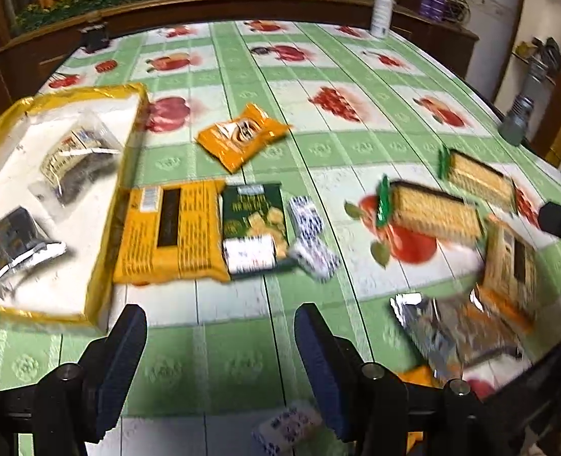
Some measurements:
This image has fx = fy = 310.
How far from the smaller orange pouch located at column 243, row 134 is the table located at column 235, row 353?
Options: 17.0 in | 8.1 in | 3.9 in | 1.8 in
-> 8.1 in
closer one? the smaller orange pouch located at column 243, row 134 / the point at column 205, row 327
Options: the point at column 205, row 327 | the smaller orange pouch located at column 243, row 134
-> the point at column 205, row 327
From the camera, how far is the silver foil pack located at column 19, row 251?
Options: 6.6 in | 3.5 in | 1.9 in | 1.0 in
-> 6.6 in
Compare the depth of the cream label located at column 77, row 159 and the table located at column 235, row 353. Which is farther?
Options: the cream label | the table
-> the cream label
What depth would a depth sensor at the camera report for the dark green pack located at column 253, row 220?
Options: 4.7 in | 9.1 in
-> 9.1 in
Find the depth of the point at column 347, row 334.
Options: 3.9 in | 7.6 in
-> 7.6 in
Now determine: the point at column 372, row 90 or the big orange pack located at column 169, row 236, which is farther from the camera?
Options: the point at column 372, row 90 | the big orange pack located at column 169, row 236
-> the point at column 372, row 90
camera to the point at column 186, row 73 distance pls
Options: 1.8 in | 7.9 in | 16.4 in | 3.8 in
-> 16.4 in
